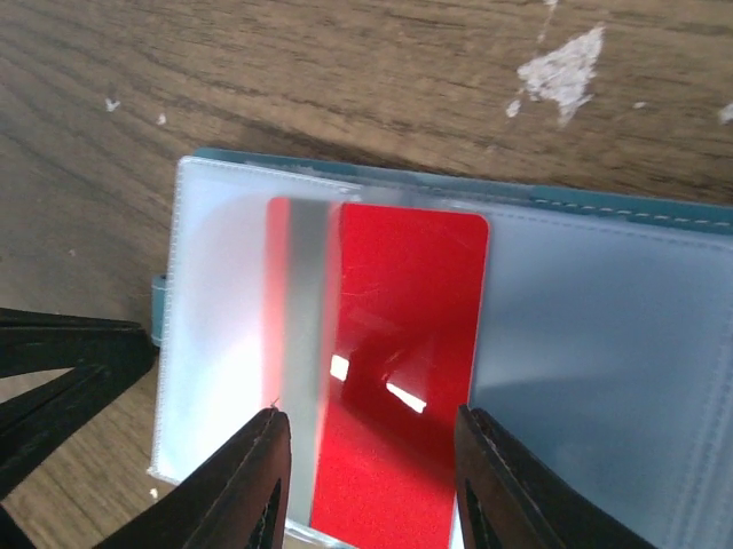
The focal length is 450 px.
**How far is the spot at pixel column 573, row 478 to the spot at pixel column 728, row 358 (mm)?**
36mm

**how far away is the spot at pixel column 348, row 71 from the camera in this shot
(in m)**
0.114m

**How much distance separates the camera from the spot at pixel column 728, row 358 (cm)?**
7.8cm

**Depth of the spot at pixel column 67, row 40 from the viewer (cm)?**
16.9cm

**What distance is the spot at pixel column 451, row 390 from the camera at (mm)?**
96mm

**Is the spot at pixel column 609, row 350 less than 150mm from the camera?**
yes

